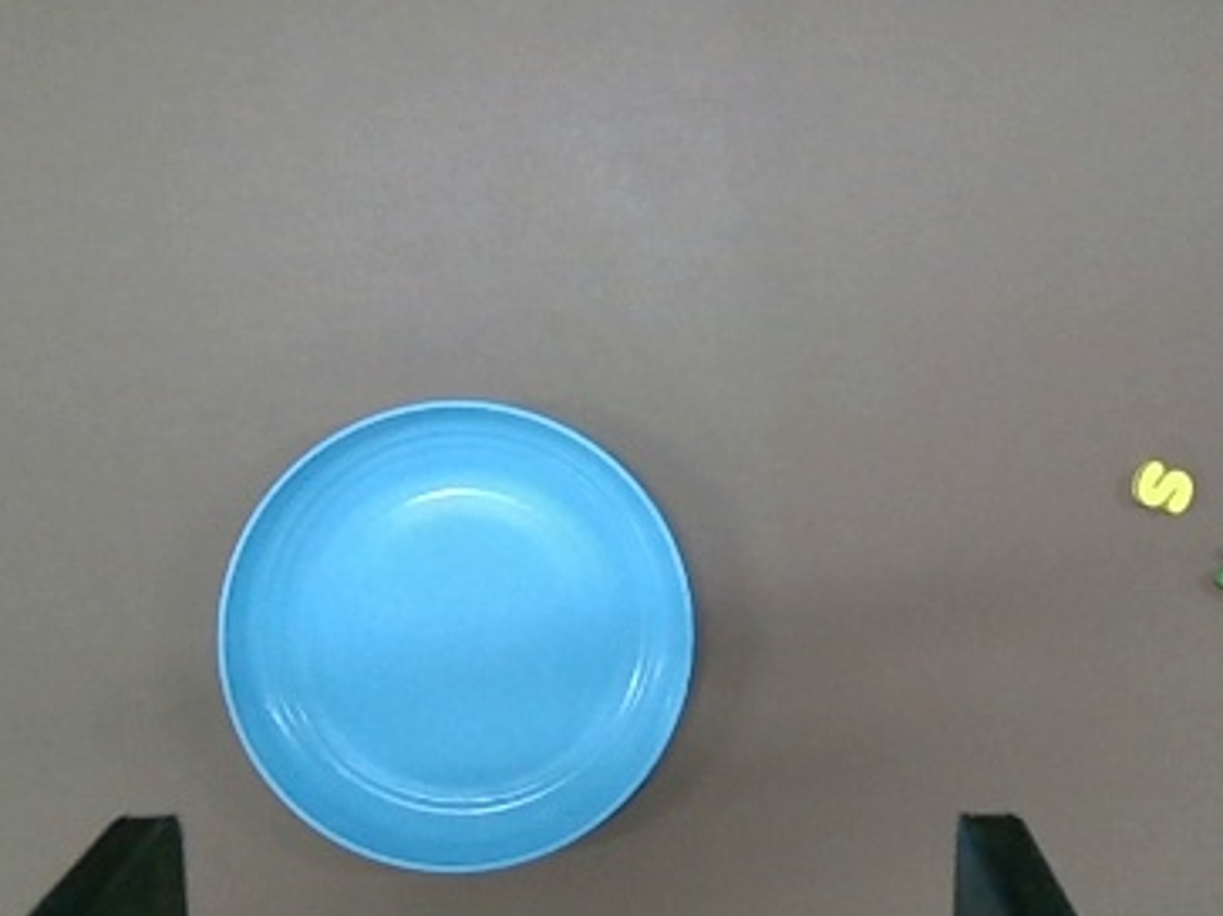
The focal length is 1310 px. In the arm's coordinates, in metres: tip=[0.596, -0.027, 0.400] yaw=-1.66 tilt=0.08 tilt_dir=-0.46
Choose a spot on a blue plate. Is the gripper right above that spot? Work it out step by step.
Blue plate: at (456, 604)
Spot straight below the gripper: (610, 480)
Gap right in the picture ≈ -0.068 m
Gap up in the picture ≈ -0.054 m
Picture right, in the arm's axes = (cos(yaw), sin(yaw)) = (cos(-1.66), sin(-1.66)) = (-0.089, -0.996)
Picture up, in the arm's axes = (-sin(yaw), cos(yaw)) = (0.996, -0.089)
Move = gap right × picture right + gap up × picture up = -0.068 × (-0.089, -0.996) + (-0.054) × (0.996, -0.089) = (-0.048, 0.073) m
Goal = tip + move = (0.596, -0.027) + (-0.048, 0.073) = (0.548, 0.046) m
Length of the move = √((-0.048)² + 0.073²) = 0.087 m
Lined up (within 0.02 m)? 0.087 ≥ 0.02, so no
